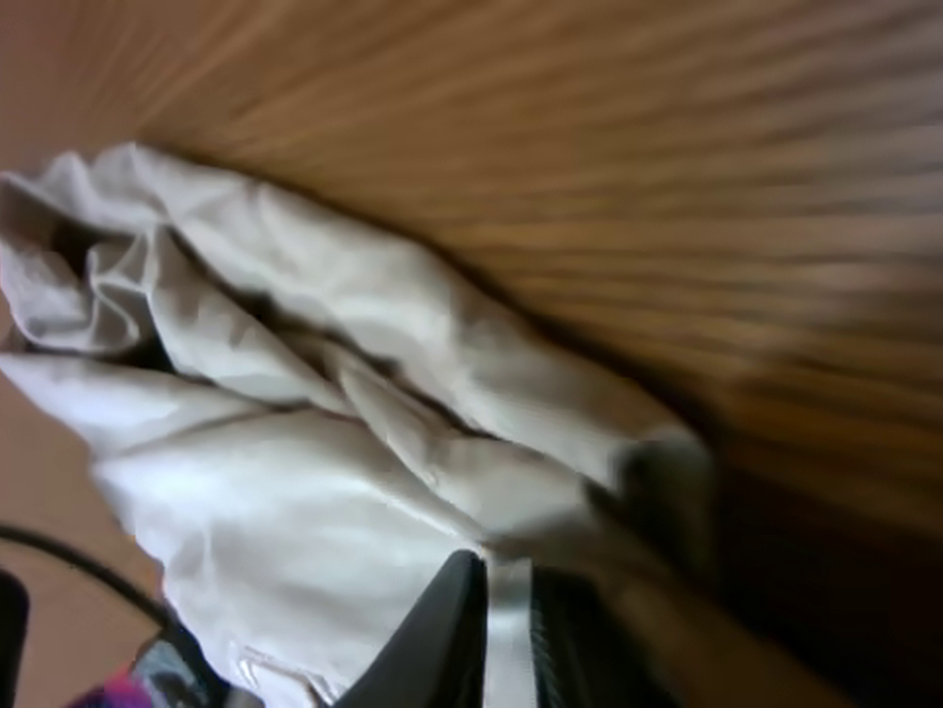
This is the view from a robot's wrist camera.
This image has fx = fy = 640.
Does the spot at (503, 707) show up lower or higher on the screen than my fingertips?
lower
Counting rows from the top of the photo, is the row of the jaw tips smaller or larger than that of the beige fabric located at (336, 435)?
larger
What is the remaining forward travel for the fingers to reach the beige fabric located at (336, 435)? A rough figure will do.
approx. 3 cm
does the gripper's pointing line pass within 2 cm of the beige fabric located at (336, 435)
no
